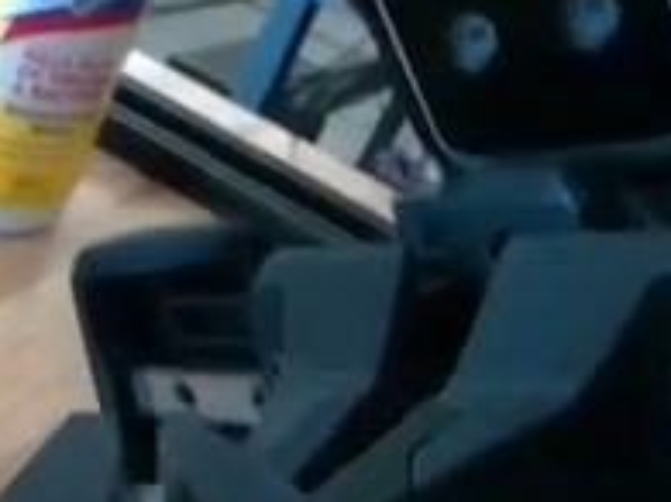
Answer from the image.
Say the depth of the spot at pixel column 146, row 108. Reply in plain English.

The camera is separated from the spot at pixel column 146, row 108 by 0.658 metres.

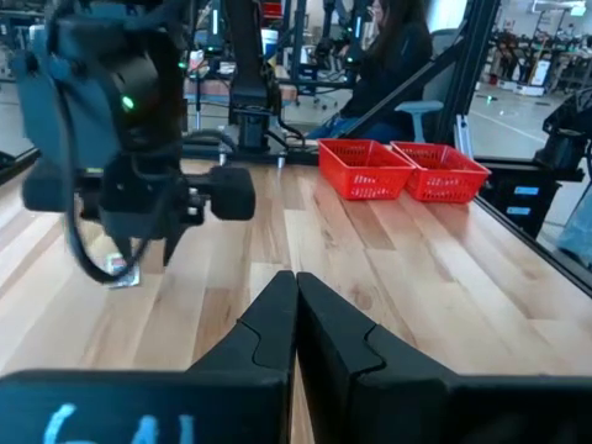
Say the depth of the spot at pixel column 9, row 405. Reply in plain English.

The camera is separated from the spot at pixel column 9, row 405 by 0.032 metres.

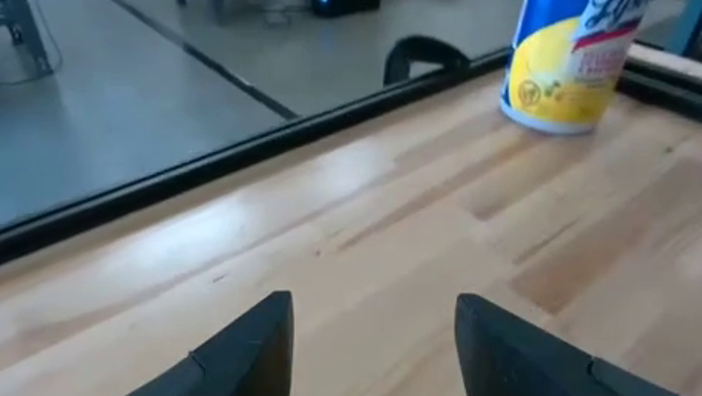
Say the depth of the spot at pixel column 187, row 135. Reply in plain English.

The camera is separated from the spot at pixel column 187, row 135 by 2.233 metres.

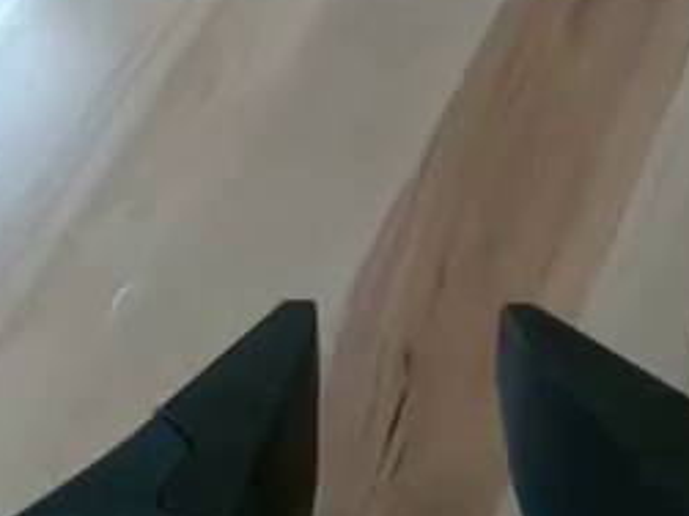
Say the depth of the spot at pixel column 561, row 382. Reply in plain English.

The camera is separated from the spot at pixel column 561, row 382 by 0.084 metres.

